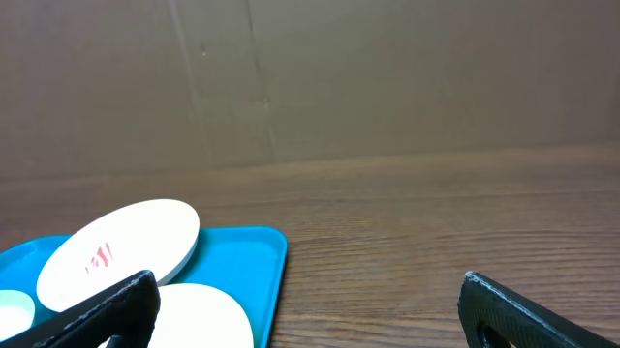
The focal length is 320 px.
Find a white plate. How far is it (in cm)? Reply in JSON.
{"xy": [115, 252], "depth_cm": 41.3}
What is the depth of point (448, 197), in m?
0.455
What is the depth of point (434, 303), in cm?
29.8
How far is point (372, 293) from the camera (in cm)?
31.8
